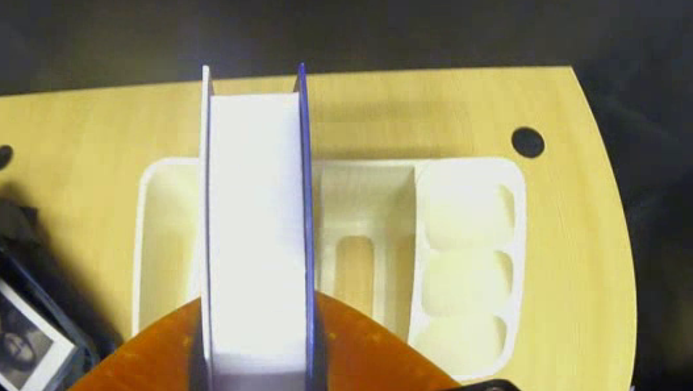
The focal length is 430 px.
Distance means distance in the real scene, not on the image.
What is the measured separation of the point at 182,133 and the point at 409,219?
0.369m

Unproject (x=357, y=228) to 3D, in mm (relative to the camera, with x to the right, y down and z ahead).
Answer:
(13, 44, 499)

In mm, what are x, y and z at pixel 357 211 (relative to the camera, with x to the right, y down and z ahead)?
(12, 19, 455)

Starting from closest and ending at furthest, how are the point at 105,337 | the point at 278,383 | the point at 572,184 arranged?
the point at 278,383 → the point at 105,337 → the point at 572,184

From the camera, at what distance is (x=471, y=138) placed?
575mm

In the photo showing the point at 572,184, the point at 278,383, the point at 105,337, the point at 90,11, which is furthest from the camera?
the point at 572,184

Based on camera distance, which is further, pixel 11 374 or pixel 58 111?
pixel 58 111

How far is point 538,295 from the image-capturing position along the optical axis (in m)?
0.502

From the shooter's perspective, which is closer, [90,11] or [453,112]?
[90,11]

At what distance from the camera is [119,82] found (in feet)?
1.839

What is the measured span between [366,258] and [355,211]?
78 mm

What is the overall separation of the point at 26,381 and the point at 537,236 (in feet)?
2.226

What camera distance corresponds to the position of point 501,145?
570mm

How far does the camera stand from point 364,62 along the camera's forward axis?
21.99 inches

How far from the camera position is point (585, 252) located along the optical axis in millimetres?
516

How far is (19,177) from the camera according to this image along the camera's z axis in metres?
0.528

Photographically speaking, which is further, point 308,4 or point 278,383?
point 308,4

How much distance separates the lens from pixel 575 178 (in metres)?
0.551

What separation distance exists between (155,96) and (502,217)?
52.6cm

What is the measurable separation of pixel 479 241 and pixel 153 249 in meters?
0.306

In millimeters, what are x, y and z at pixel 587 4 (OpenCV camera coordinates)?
(305, -227, 396)

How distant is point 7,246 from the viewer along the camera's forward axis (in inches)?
14.93

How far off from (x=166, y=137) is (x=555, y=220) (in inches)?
22.29
